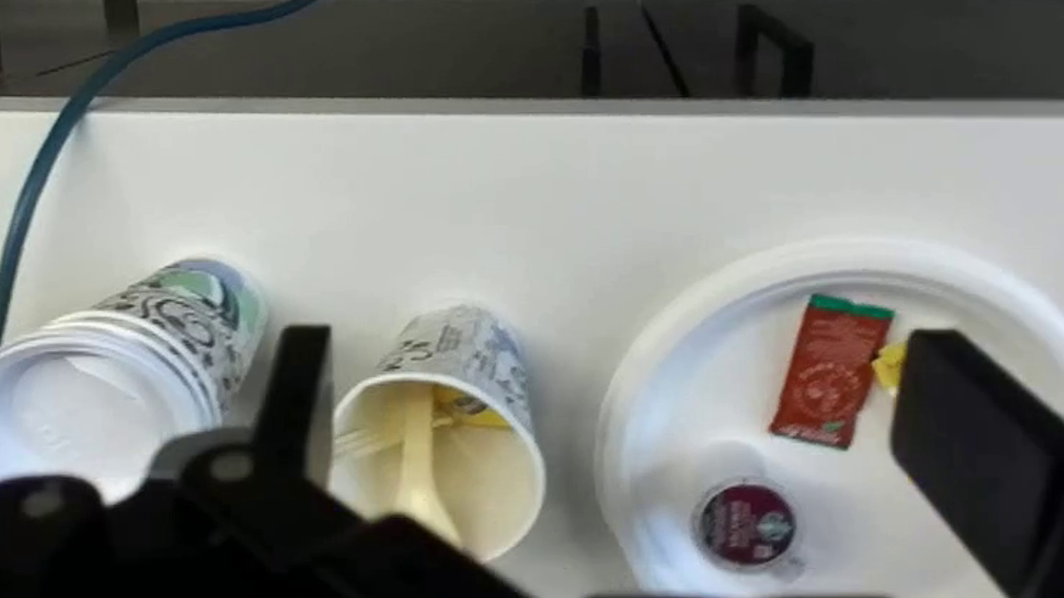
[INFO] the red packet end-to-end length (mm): 67
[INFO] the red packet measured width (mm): 35
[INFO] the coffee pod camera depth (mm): 455
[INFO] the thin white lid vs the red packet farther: red packet
